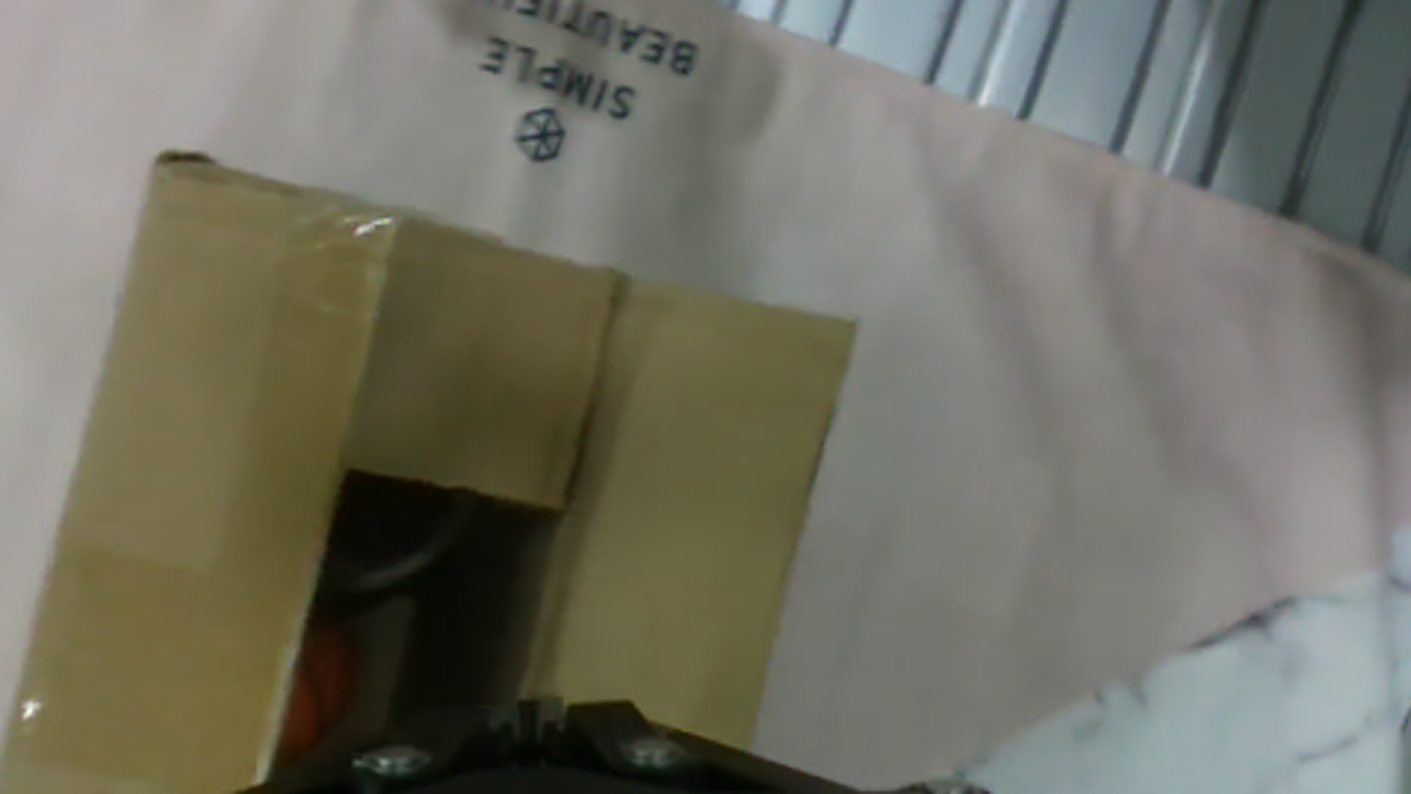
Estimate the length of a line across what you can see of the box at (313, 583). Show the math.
Actual size ≈ 15.0 cm
Edges: (64, 520), (759, 696)
Size in pixels = sqrt((759 - 64)^2 + (696 - 520)^2) = 717 px
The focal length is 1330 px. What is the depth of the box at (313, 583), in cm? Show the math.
Depth = focal length * actual size / size in pixels = 1330 * 15.0 / 717 = 27.8 cm
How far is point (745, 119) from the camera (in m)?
0.463
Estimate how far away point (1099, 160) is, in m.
0.493
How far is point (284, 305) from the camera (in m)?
0.273
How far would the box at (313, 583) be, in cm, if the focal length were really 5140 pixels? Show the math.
Depth = focal length * actual size / size in pixels = 5140 * 15.0 / 717 = 107.5 cm
